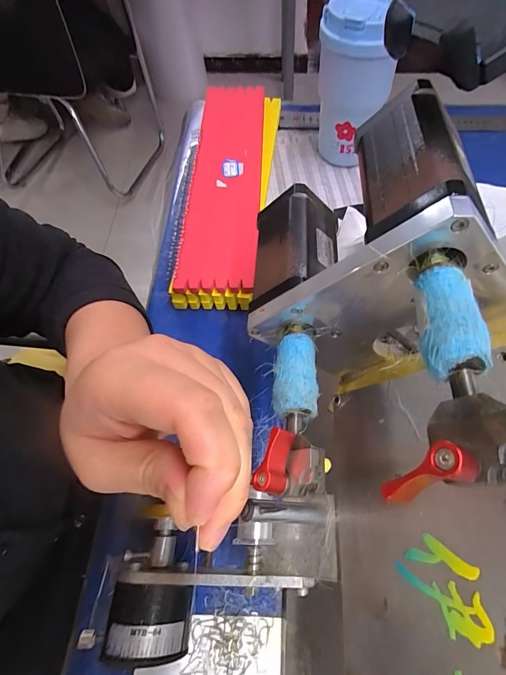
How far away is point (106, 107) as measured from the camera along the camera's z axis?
1.46 m

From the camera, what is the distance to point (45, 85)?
3.618 feet

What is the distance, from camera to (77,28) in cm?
129.4

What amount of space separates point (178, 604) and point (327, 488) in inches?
4.24

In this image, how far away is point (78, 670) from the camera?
236 mm

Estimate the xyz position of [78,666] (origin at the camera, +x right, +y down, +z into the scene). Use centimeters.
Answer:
(-10.8, 21.2, 23.7)

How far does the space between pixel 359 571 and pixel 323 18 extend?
1.540 feet

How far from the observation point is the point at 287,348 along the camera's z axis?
173 mm

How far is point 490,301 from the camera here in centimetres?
18.2

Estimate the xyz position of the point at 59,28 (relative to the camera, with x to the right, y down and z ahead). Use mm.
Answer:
(-493, -818, 976)

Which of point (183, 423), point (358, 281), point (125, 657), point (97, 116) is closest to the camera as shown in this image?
point (183, 423)

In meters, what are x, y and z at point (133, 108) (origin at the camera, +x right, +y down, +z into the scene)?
(-0.490, -0.996, 1.558)

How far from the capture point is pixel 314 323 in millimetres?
174

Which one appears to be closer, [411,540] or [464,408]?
[464,408]

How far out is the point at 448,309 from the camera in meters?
0.11

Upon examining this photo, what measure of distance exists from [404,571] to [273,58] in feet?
6.48

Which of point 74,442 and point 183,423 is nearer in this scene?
point 183,423

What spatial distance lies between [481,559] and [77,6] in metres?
1.75

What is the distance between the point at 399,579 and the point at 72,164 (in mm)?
1763

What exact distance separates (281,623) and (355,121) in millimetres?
477

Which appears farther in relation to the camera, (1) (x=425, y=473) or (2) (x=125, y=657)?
(2) (x=125, y=657)

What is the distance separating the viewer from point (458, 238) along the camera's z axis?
0.377 feet

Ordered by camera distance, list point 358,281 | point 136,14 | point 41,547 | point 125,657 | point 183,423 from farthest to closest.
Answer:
1. point 136,14
2. point 41,547
3. point 125,657
4. point 358,281
5. point 183,423
